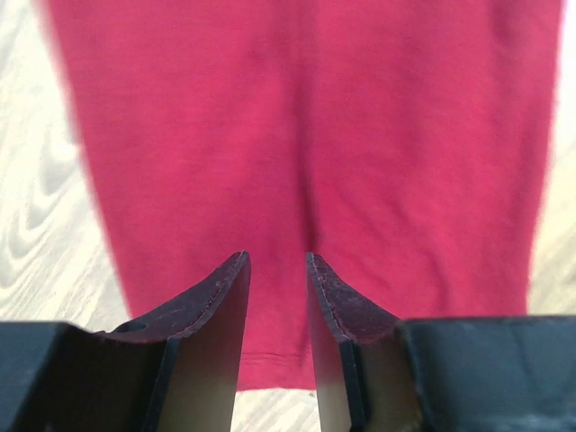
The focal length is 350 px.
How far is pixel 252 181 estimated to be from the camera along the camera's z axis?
0.197m

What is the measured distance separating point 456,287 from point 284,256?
0.343 feet

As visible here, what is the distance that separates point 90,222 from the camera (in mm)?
212

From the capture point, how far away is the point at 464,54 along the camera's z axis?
16.8 centimetres

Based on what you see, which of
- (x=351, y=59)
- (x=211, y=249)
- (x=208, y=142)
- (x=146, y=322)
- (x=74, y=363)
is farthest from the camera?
(x=211, y=249)

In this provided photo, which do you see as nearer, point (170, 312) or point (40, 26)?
point (170, 312)

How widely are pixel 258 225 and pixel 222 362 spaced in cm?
11.6

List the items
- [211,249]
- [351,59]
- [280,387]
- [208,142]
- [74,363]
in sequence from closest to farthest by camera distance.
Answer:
[74,363]
[351,59]
[208,142]
[211,249]
[280,387]

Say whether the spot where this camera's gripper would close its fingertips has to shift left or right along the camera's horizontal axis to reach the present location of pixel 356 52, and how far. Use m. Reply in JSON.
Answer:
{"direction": "right", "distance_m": 0.038}

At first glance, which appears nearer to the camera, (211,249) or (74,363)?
(74,363)

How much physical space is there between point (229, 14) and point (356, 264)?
14.9 cm

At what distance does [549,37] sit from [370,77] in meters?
0.082

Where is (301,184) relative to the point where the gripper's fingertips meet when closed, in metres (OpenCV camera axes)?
(0.012, -0.036, 0.046)

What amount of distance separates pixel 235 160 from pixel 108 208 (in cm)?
8.3

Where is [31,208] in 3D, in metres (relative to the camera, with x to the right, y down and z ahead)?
(-0.157, -0.008, 0.211)

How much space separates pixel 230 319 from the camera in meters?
0.106

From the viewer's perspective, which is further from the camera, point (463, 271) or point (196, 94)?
point (463, 271)

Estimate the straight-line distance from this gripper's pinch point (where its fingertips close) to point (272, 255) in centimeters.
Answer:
6.2

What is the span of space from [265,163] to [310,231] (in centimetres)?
4.7

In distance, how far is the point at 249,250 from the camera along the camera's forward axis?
211 millimetres

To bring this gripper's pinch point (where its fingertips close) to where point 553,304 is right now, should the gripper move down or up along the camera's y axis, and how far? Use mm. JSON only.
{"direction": "down", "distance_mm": 34}

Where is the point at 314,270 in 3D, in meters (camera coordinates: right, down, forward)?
(0.008, 0.016, 0.117)

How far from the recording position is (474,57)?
0.168 meters

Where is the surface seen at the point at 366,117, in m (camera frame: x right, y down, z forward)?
(0.039, -0.053, 0.180)

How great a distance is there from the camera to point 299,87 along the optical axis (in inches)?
7.00

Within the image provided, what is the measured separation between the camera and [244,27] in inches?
6.74

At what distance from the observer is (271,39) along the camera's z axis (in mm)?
172
